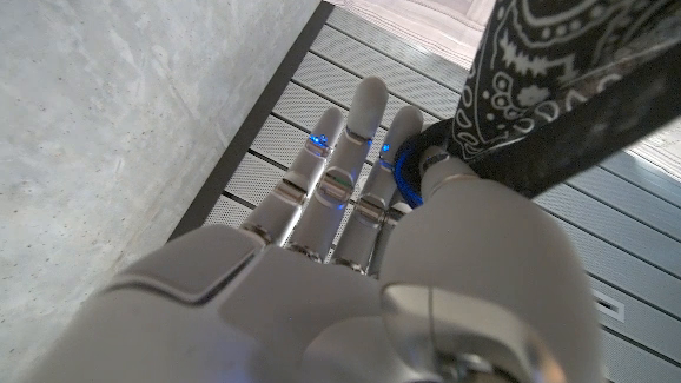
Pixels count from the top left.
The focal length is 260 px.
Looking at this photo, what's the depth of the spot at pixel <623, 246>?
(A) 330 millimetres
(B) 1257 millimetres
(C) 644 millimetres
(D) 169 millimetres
(B)
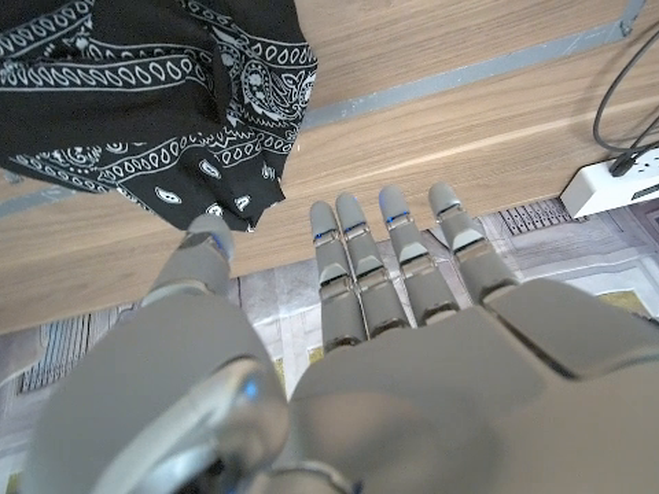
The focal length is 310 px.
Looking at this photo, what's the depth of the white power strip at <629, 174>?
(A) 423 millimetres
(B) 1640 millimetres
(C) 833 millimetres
(A)
